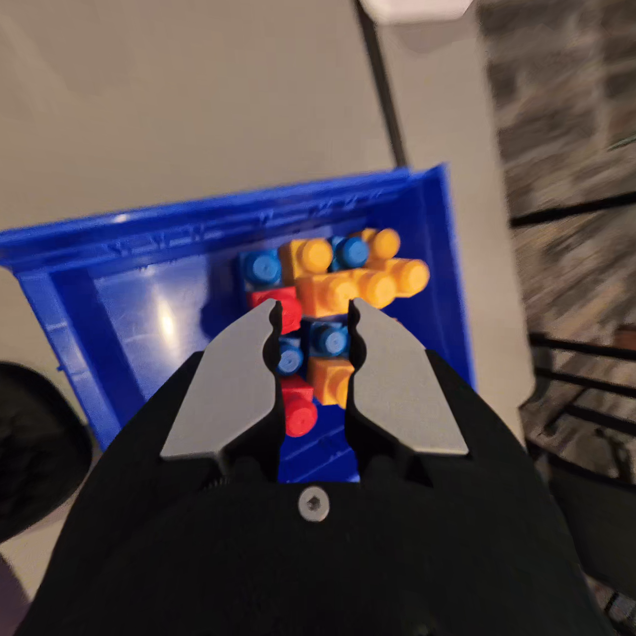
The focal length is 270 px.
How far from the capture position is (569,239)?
5.671 ft

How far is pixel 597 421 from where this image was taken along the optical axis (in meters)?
1.700

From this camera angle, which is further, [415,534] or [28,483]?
[28,483]

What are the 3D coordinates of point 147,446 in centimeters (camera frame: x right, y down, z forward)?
(-4.1, 3.1, 6.4)

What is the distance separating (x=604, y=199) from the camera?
0.568 metres

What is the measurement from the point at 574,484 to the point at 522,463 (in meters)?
1.038

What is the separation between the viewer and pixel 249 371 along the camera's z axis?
8.6 cm

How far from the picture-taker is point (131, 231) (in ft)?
0.476

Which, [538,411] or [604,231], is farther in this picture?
[604,231]

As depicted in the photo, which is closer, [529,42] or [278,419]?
[278,419]

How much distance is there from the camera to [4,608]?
0.667 feet

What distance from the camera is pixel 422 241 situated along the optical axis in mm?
245

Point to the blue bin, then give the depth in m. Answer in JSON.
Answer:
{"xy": [103, 309], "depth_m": 0.213}

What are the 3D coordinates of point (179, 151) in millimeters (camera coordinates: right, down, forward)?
(-117, -140, 225)

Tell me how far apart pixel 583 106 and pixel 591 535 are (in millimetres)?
2292

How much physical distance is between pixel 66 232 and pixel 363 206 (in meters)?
0.208

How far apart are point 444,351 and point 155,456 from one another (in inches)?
10.27

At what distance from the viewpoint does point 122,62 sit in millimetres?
204
